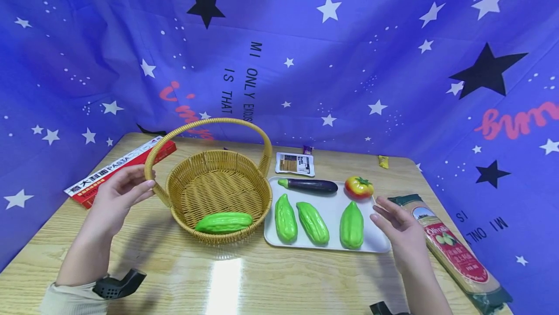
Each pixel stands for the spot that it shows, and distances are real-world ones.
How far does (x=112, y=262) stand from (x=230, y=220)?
0.247 meters

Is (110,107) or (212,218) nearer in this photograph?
(212,218)

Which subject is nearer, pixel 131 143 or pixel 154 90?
pixel 154 90

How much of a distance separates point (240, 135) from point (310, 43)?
366mm

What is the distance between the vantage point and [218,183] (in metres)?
0.603

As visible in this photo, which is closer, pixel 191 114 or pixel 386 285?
pixel 386 285

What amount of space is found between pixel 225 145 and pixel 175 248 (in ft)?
1.253

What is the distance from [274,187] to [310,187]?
10.3 centimetres

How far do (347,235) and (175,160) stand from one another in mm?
532

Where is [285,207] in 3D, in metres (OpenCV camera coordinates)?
(0.036, 0.132, 0.519)

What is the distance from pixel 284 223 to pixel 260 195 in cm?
11.6

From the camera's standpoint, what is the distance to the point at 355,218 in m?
0.511

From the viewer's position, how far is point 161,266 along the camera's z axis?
1.430 feet

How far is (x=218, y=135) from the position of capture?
2.348ft

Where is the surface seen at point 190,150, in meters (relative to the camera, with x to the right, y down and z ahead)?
(-0.261, -0.028, 0.702)

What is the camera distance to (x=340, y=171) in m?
0.694

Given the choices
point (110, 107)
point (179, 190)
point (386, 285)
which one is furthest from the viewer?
point (110, 107)

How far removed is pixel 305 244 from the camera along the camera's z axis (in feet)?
1.637

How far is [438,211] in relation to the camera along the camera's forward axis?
59.7cm

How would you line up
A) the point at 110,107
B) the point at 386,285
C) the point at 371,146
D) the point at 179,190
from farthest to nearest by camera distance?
the point at 371,146 → the point at 110,107 → the point at 179,190 → the point at 386,285

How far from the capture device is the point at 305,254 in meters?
0.485

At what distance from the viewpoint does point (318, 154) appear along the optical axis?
2.493 feet

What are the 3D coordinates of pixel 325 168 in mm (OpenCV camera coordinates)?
(178, 39, 699)
